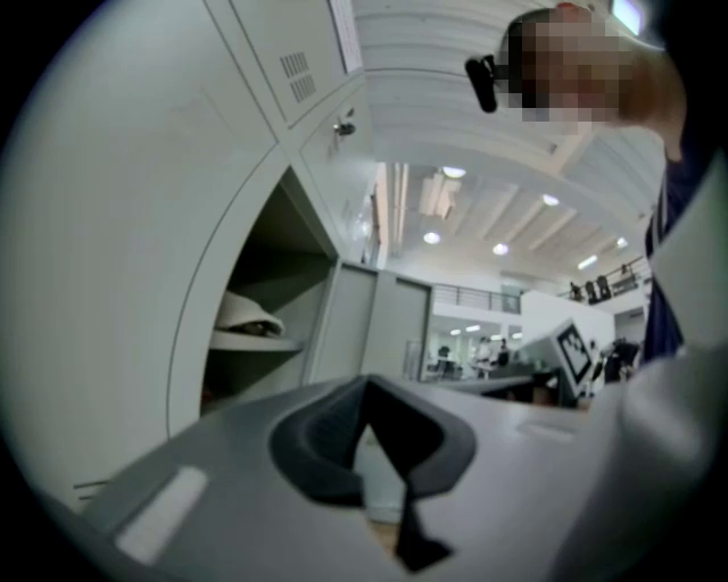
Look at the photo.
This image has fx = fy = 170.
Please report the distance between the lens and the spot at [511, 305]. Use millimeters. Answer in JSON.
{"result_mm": 5477}
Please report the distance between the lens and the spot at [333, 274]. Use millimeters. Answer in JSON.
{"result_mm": 387}
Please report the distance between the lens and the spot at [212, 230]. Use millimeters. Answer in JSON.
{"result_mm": 101}
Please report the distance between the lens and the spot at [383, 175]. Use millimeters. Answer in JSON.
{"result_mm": 3696}
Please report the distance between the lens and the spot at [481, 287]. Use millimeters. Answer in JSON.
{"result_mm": 5700}
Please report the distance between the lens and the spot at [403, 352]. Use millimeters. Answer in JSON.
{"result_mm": 377}
